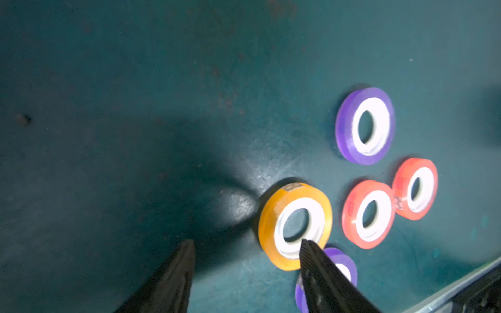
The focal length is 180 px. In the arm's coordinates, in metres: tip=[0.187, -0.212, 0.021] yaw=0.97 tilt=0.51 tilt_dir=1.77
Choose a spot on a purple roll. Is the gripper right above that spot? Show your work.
Purple roll: at (371, 100)
Where the gripper would land: (242, 238)
Offset right in the picture ~ 0.095 m
Offset up in the picture ~ 0.081 m
Picture right, in the arm's axes = (cos(yaw), sin(yaw)) = (cos(0.97), sin(0.97)) = (0.565, 0.825)
Picture up, in the arm's axes = (-sin(yaw), cos(yaw)) = (-0.825, 0.565)
Move = offset right * picture right + offset up * picture up = 0.095 * (0.565, 0.825) + 0.081 * (-0.825, 0.565) = (-0.013, 0.124) m
Goal = tip + move = (0.187, -0.212) + (-0.013, 0.124) = (0.174, -0.088) m
Length of the move = sqrt((-0.013)**2 + 0.124**2) = 0.125 m
Lined up (within 0.02 m)? 0.125 >= 0.02, so no
